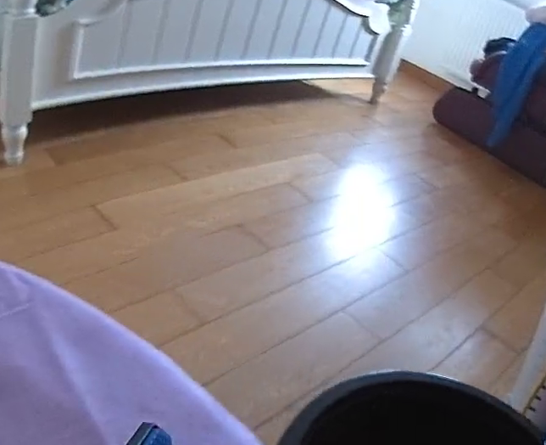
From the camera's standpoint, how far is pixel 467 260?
1.543 m

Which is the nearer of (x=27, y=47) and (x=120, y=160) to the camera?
(x=27, y=47)

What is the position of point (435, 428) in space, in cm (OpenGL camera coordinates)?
(14.3, -18.3, -42.6)

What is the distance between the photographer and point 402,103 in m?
2.776

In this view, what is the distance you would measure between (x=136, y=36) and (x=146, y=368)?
149.9 centimetres

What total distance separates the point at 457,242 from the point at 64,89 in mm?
1317

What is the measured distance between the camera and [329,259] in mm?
1363

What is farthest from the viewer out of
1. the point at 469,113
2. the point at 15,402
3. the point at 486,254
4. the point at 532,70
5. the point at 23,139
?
the point at 469,113

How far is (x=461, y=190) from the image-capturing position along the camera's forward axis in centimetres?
198.8

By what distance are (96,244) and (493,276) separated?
3.729 ft

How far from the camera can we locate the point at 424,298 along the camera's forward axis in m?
1.314

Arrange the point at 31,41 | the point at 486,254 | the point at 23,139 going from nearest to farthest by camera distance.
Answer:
the point at 31,41, the point at 23,139, the point at 486,254

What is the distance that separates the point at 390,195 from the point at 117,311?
107.4cm

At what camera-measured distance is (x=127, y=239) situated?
1240 mm

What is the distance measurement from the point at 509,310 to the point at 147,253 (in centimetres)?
99.6

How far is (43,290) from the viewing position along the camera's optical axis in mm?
263

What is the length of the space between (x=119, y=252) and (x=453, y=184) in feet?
4.474

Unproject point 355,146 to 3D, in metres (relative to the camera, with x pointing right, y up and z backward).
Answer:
(0.323, 0.306, -2.067)

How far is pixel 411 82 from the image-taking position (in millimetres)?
3244

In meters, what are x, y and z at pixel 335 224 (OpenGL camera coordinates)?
(0.180, -0.006, -1.514)

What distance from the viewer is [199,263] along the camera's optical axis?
1219 millimetres
